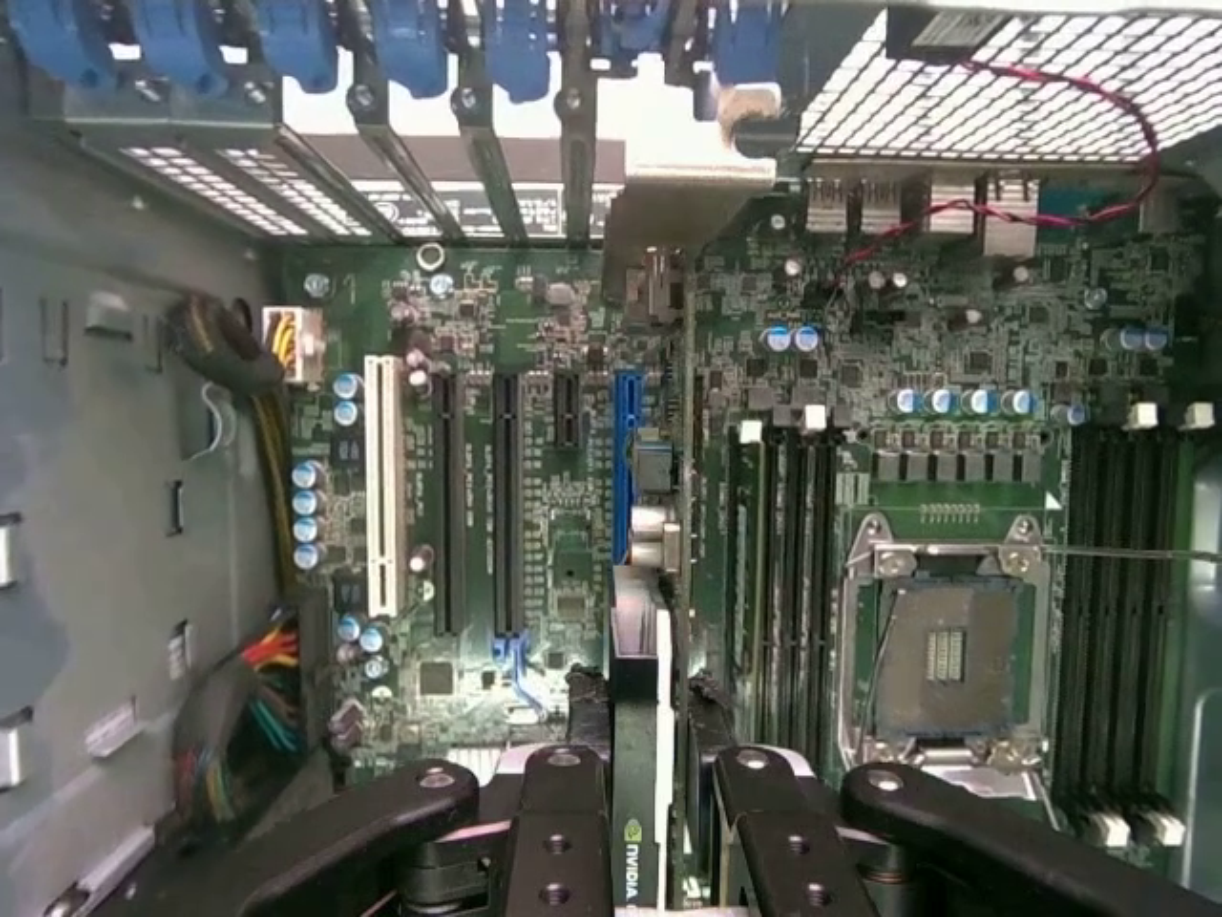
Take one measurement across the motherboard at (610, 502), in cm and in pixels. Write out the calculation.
Real size ≈ 31.1 cm
Edges: (294, 479), (1178, 545)
Size in pixels = √((1178 − 294)² + (545 − 479)²) = 886 px
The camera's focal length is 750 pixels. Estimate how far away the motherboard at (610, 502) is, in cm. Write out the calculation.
Depth = focal length × real size / size in pixels = 750 × 31.1 / 886 = 26.3 cm
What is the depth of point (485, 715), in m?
0.265
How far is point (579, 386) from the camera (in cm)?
25.2
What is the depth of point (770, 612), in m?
0.265
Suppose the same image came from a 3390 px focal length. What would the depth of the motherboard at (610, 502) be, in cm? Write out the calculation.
Depth = focal length × real size / size in pixels = 3390 × 31.1 / 886 = 119.0 cm
